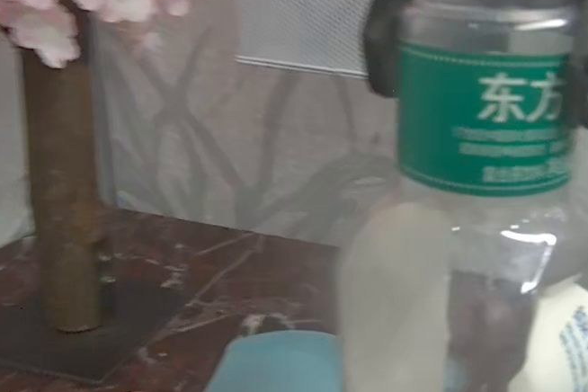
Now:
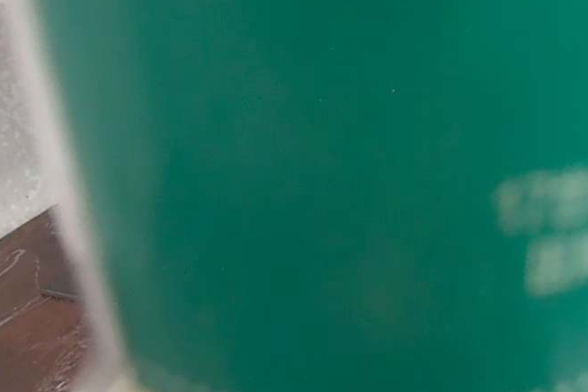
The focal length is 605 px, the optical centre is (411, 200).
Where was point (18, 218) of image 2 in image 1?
out of view
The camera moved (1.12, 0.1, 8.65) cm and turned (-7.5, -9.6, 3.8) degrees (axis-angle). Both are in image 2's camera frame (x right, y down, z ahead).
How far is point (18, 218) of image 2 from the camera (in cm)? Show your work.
Match in image 1: out of view, so can't triangulate
Estimated depth: about 63.7 cm
